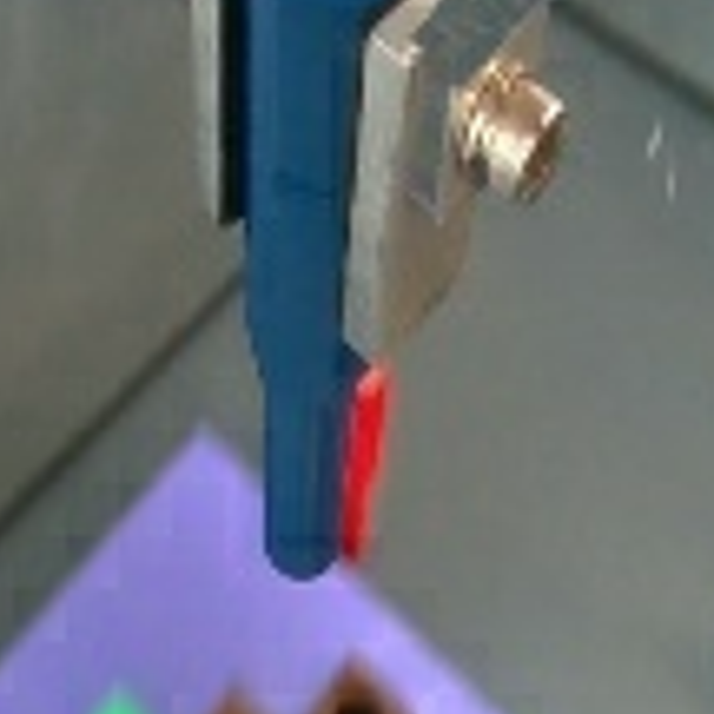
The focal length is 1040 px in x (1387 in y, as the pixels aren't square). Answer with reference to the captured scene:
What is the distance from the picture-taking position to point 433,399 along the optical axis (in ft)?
1.686

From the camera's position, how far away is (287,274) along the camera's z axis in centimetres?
15.2

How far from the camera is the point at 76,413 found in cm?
48.0

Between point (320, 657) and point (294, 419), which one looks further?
point (320, 657)

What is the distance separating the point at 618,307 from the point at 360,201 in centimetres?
44.0

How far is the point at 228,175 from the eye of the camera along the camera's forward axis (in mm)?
155

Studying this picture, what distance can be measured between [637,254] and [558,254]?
0.042 m

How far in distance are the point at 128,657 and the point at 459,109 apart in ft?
0.966

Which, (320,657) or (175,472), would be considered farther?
(175,472)

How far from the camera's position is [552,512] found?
1.594 feet

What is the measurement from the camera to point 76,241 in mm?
482

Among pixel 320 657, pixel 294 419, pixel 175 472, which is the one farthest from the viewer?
pixel 175 472

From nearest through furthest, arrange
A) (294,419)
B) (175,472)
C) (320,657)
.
(294,419) → (320,657) → (175,472)

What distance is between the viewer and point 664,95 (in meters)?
0.638

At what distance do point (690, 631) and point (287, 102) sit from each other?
0.379 metres

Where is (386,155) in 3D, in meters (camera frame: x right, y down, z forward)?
(0.003, -0.018, 0.123)

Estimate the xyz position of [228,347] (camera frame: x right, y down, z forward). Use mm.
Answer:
(-66, -3, 523)

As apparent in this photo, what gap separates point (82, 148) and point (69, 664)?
7.72 inches

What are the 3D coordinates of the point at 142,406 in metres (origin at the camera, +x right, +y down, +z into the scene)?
(-0.106, 0.018, 0.501)

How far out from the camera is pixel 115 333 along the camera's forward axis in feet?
1.622

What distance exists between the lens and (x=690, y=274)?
1.860ft

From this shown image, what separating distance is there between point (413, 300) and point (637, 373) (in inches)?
16.04
